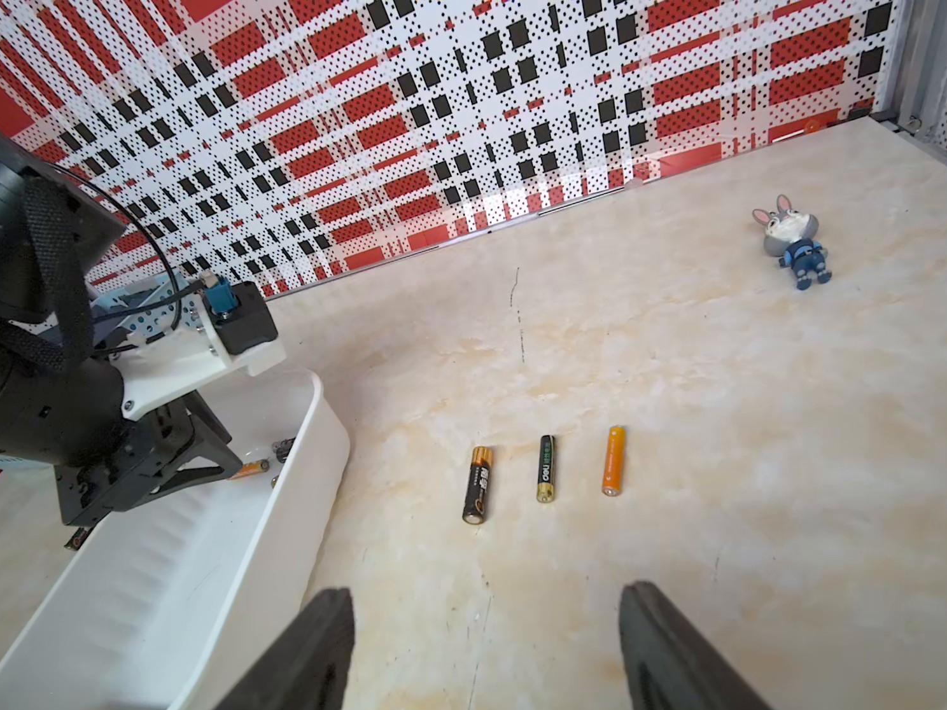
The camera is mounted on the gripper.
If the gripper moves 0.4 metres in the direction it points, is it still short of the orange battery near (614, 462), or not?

nope

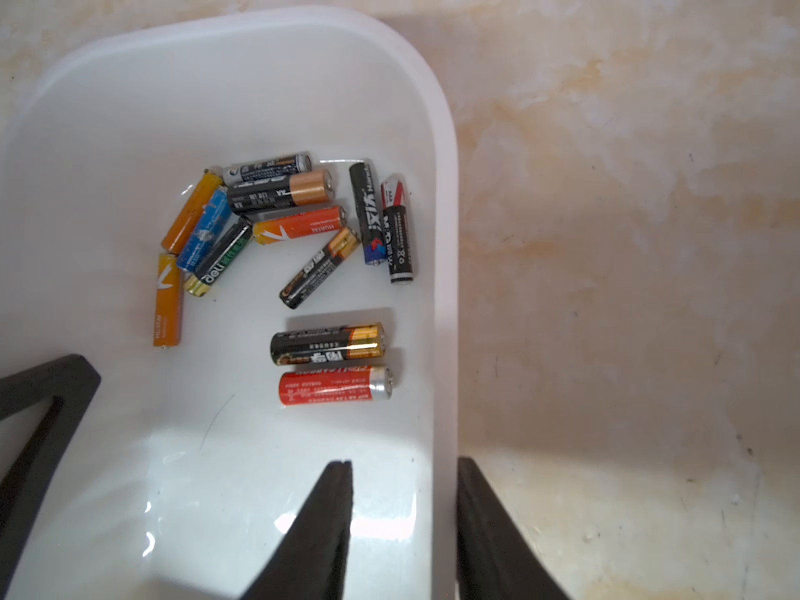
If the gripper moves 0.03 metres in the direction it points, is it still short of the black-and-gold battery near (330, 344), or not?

yep

